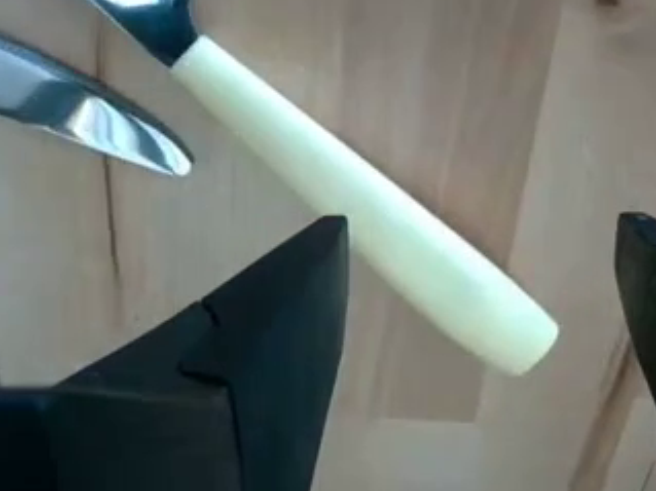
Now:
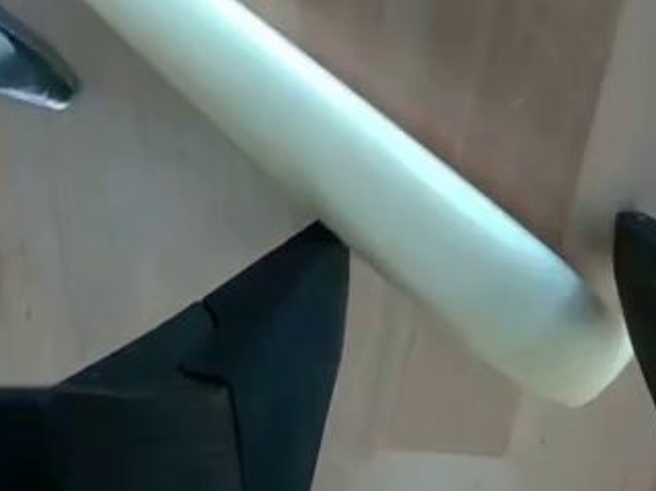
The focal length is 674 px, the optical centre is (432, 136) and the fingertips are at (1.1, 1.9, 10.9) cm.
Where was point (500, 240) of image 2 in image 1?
[461, 255]
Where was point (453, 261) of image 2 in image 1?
[433, 271]
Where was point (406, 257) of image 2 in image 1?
[397, 268]
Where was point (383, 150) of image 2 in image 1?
[388, 200]
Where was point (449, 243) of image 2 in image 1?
[431, 259]
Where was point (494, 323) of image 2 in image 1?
[458, 314]
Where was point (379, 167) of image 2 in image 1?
[385, 210]
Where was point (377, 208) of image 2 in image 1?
[379, 236]
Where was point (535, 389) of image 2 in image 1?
[492, 365]
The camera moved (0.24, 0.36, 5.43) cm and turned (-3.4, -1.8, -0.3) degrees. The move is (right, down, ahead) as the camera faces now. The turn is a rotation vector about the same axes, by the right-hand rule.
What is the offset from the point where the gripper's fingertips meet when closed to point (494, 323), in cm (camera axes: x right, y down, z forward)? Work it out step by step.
Match in image 1: (458, 314)
Lens distortion: small
With the camera's turn undone = (458, 314) rotated by (3.4, 1.8, 0.3) degrees = (478, 272)
Shift in y = 272 - 323 = -51 px
Pixels from centre = 272 - 136 = 136 px
Depth = (focal length × move down - pixels from centre × move ahead) / shift = (674 × 0.36 - 136 × 5.43) / (-51) = (242.64 - 738.48) / (-51) = -495.84 / (-51) = 9.7 cm
Right of the camera = (x - centre x) × depth / focal length = (494 - 432) × 9.7 / 674 = 0.9 cm
Down from the camera = (y - centre y) × depth / focal length = (323 - 136) × 9.7 / 674 = 2.7 cm
Offset = (right, down, depth) - fingertips = (0.9, 2.7, 9.7) - (1.1, 1.9, 10.9) = (-0.2, 0.8, -1.2) cm
Would closing now pinch that exact spot? yes
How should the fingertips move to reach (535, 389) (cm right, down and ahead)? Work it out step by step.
Match in image 1: (492, 365)
Lens distortion: small
With the camera's turn undone = (492, 365) rotated by (3.4, 1.8, 0.3) degrees = (511, 322)
Shift in y = 322 - 389 = -67 px
Pixels from centre = 322 - 136 = 186 px
Depth = (focal length × move down - pixels from centre × move ahead) / shift = (674 × 0.36 - 186 × 5.43) / (-67) = (242.64 - 1009.98) / (-67) = -767.34 / (-67) = 11.5 cm
Right of the camera = (x - centre x) × depth / focal length = (535 - 432) × 11.5 / 674 = 1.8 cm
Down from the camera = (y - centre y) × depth / focal length = (389 - 136) × 11.5 / 674 = 4.3 cm
Offset = (right, down, depth) - fingertips = (1.8, 4.3, 11.5) - (1.1, 1.9, 10.9) = (0.7, 2.4, 0.6) cm
Would closing now pinch that exact spot? no
